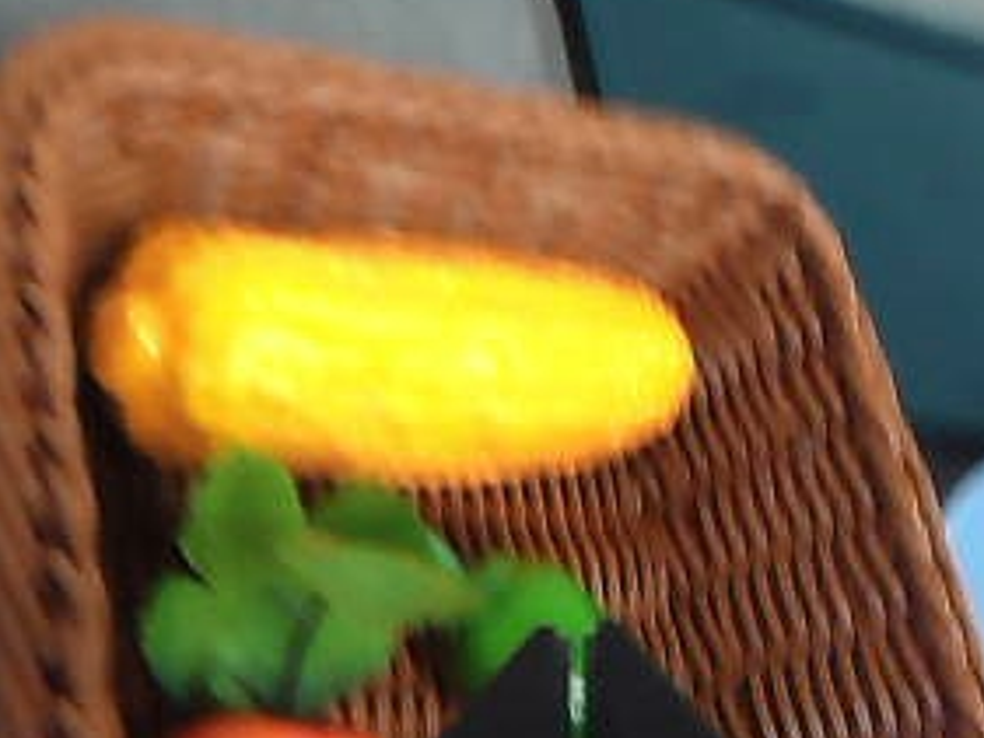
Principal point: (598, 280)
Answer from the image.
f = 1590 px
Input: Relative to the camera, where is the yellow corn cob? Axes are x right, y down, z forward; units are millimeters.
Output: -43, 13, 276
